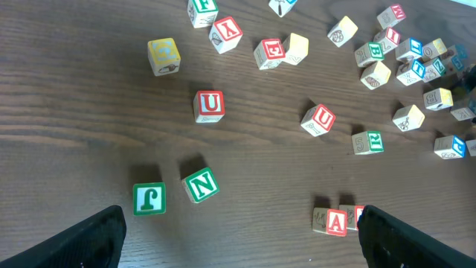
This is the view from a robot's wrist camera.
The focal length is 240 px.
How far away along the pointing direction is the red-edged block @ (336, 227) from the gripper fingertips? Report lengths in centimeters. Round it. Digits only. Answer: 15
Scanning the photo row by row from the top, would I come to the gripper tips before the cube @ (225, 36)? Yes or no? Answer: No.
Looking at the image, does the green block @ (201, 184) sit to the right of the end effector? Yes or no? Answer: No.
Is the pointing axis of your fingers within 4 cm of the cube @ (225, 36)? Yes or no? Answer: No.
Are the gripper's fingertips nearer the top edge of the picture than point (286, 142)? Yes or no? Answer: No.
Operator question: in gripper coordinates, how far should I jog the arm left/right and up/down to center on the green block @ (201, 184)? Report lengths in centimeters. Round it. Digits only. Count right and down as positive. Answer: (-4, 9)
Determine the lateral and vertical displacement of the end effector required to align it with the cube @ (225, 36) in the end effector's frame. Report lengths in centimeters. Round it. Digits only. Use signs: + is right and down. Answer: (-2, -5)
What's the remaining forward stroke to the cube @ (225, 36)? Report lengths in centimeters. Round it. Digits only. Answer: 26
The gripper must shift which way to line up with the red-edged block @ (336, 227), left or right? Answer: right
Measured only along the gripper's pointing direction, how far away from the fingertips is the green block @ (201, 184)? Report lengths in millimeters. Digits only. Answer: 135
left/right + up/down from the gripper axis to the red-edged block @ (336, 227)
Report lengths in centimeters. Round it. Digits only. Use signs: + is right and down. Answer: (12, 16)
